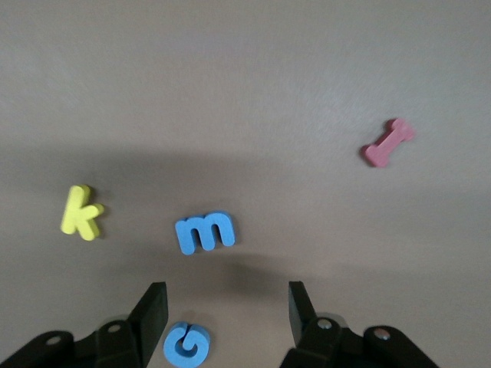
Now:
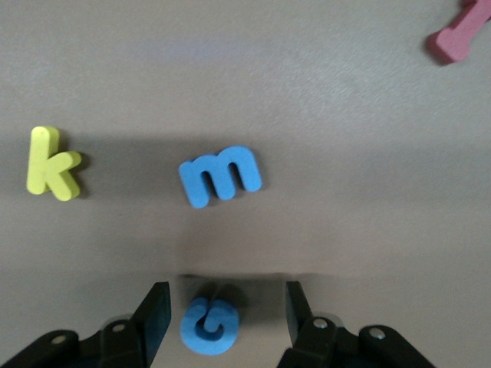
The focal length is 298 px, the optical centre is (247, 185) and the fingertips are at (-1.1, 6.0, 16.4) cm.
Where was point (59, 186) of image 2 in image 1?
[85, 229]
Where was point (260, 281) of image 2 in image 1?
[229, 313]
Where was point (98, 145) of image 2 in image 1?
[117, 201]
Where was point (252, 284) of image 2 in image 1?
[222, 314]
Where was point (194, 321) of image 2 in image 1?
[175, 340]
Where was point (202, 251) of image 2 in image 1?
[186, 286]
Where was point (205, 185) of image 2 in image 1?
[193, 239]
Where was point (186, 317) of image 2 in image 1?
[169, 336]
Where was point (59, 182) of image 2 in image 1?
[85, 226]
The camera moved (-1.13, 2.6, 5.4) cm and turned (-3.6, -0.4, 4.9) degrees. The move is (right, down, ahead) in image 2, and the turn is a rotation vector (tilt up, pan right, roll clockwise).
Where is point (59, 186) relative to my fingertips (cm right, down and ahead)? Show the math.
In image 1: (85, 229)
Lens distortion: small
Without the rotation = (85, 229) rotated by (3.6, 0.4, -4.9) degrees = (93, 223)
Shift in y = 223 - 186 = 37 px
Pixels from centre = 223 - 185 = 38 px
Depth = (focal length * move down - pixels from centre * move ahead) / shift = (298 * 2.6 - 38 * 5.4) / 37 = (774.8 - 205.2) / 37 = 569.6 / 37 = 15.4 cm
Right of the camera = (x - centre x) * depth / focal length = (59 - 247) * 15.4 / 298 = -9.7 cm
Down from the camera = (y - centre y) * depth / focal length = (186 - 185) * 15.4 / 298 = 0.1 cm
Offset = (right, down, depth) - fingertips = (-9.7, 0.1, 15.4) - (-1.1, 6.0, 16.4) = (-8.6, -5.9, -1.0) cm
Between the fingers? no
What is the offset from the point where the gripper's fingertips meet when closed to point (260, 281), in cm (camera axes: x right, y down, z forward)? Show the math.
In image 1: (229, 313)
Lens distortion: small
Without the rotation = (229, 313) rotated by (3.6, 0.4, -4.9) degrees = (241, 292)
Shift in x = 241 - 260 = -19 px
Pixels from centre = 241 - 247 = -6 px
Depth = (focal length * move right - pixels from centre * move ahead) / shift = (298 * (-1.13) - (-6) * 5.4) / (-19) = (-336.74 - (-32.4)) / (-19) = -304.34 / (-19) = 16.0 cm
Right of the camera = (x - centre x) * depth / focal length = (260 - 247) * 16.0 / 298 = 0.7 cm
Down from the camera = (y - centre y) * depth / focal length = (281 - 185) * 16.0 / 298 = 5.2 cm
Offset = (right, down, depth) - fingertips = (0.7, 5.2, 16.0) - (-1.1, 6.0, 16.4) = (1.8, -0.8, -0.4) cm
Between the fingers? yes
